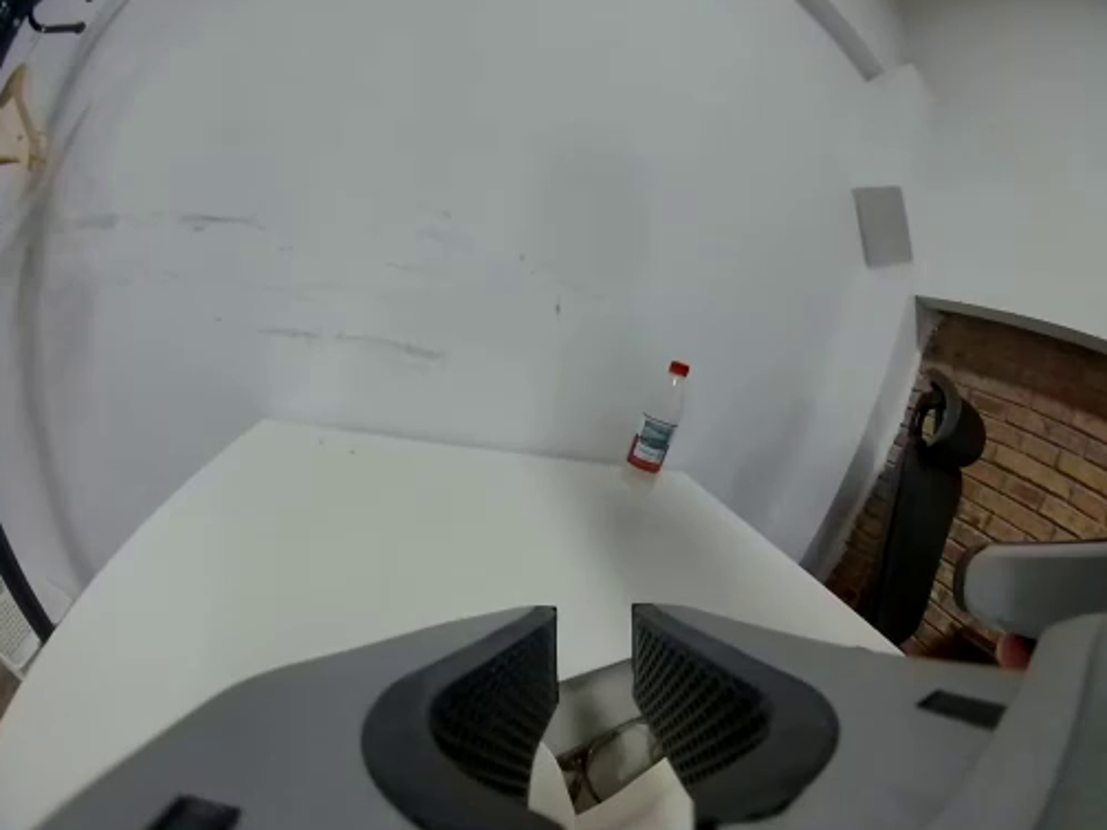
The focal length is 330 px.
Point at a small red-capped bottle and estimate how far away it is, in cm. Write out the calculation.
Pixel: (663, 415)
Opposite edges: (641, 469), (681, 365)
Size in the image = √((681 - 641)² + (469 - 365)²) = 111 px
Real size ≈ 19.3 cm
Depth = focal length × real size / size in the image = 330 × 19.3 / 111 = 57.4 cm
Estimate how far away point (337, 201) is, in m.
0.344
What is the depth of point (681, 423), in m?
0.707
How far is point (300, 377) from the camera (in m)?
0.406
